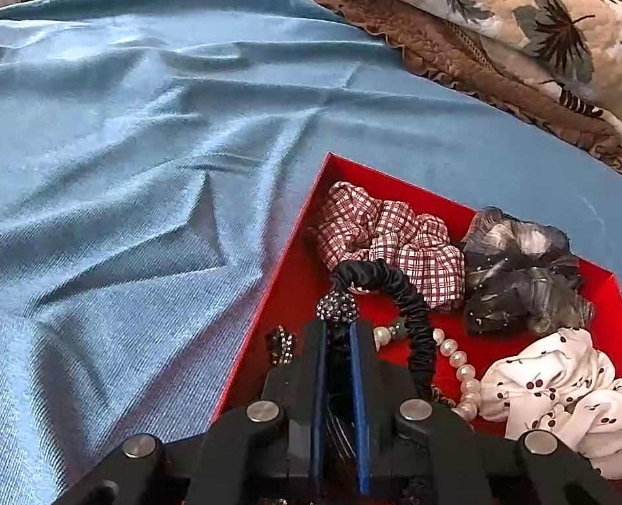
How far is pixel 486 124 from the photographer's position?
435 millimetres

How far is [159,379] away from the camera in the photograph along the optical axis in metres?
0.155

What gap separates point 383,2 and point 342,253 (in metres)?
0.452

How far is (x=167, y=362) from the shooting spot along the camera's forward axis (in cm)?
16.1

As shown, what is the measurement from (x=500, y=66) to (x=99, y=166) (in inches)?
19.88

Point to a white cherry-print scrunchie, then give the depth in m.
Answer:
(571, 389), 0.153 m

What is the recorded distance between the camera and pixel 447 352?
0.645ft

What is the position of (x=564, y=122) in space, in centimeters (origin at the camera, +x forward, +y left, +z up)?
(48.6, -37.2, 18.9)

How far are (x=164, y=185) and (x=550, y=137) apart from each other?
0.513 metres

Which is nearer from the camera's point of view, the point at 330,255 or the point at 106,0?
the point at 330,255

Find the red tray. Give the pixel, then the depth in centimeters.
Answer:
[606, 318], 23.3 centimeters

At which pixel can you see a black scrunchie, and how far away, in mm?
[411,304], 137 mm

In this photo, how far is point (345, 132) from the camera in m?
0.328

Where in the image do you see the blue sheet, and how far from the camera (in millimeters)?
[80,213], 195 millimeters

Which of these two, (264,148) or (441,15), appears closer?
(264,148)

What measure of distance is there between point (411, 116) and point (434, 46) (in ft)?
0.603

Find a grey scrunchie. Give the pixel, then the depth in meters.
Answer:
(521,272), 0.183 meters

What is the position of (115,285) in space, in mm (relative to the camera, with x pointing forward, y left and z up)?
(180, 96, -17)

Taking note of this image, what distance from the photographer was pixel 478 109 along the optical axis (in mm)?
461

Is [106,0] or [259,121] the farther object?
[106,0]

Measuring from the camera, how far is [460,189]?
1.053 ft

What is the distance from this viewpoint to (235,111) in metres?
0.306

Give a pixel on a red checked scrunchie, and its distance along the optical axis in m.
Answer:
(387,233), 0.204 m
